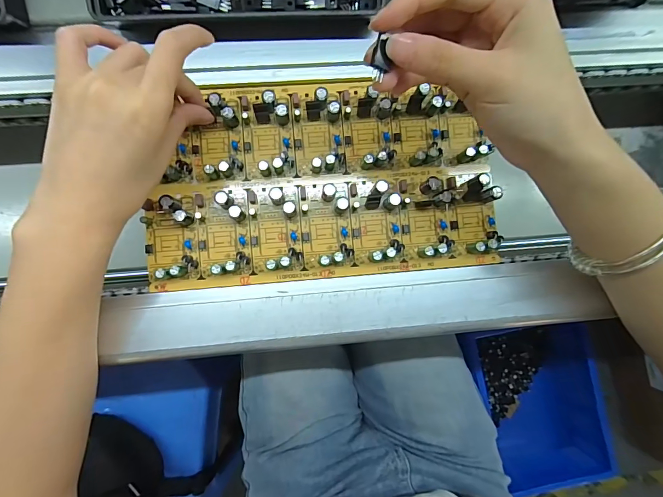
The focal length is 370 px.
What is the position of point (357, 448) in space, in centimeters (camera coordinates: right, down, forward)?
(3.3, 24.9, 45.7)

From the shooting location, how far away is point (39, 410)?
0.219 meters

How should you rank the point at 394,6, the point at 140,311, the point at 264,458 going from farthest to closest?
the point at 264,458 > the point at 140,311 > the point at 394,6

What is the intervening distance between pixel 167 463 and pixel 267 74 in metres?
0.532

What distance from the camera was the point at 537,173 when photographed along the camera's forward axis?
20.9cm

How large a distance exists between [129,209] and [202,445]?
17.74 inches

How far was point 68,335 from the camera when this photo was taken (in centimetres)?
22.1

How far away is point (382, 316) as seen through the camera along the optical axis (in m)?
0.269

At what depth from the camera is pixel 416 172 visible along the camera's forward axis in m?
0.286

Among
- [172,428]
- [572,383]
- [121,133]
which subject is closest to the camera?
[121,133]

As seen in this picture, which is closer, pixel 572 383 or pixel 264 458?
pixel 264 458

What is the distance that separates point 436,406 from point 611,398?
806mm

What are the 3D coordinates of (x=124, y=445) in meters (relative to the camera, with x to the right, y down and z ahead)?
(-0.275, 0.261, 0.486)

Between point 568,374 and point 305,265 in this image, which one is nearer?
point 305,265

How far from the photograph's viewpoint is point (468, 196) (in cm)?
28.2

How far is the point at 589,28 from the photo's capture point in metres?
0.291

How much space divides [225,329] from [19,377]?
0.386 feet

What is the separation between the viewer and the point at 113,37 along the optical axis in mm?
211

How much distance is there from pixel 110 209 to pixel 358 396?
1.346ft

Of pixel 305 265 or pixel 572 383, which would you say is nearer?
pixel 305 265

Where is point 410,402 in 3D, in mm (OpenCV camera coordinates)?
(97, 188, 449)

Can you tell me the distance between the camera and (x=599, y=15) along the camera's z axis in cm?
29.1

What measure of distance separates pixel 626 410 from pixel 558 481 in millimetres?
271
